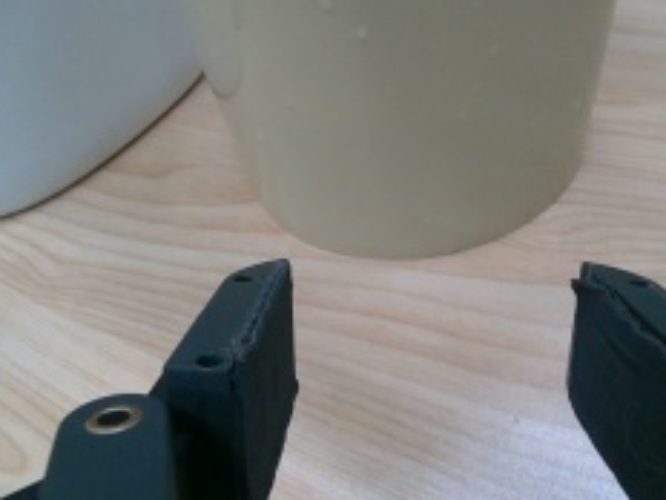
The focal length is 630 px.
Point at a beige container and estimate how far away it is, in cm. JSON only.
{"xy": [400, 56], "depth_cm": 15.3}
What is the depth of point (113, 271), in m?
0.231
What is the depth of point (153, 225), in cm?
24.6
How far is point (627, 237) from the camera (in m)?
0.206
